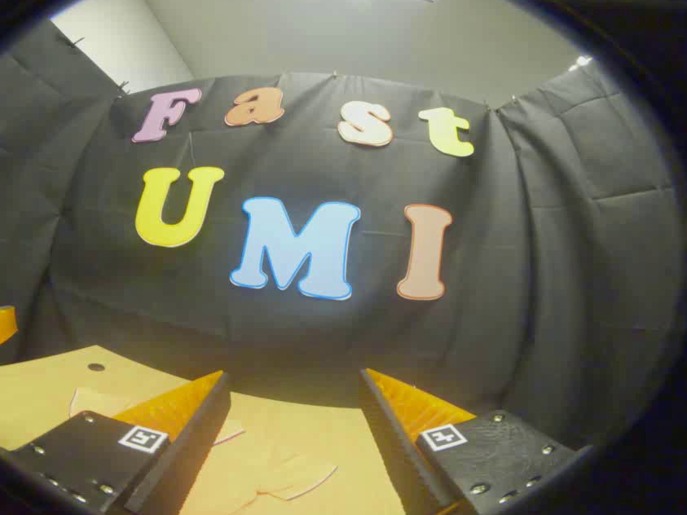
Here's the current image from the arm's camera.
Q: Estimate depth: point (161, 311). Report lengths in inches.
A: Depth: 24.4 inches.
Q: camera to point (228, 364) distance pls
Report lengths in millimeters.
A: Its depth is about 623 millimeters.
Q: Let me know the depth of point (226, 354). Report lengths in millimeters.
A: Depth: 628 millimeters.
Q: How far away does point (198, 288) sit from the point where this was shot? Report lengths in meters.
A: I'd estimate 0.651 meters.
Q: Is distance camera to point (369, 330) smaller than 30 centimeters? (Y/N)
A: N.
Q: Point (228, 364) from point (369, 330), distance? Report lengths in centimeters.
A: Roughly 41.2 centimeters in a straight line.
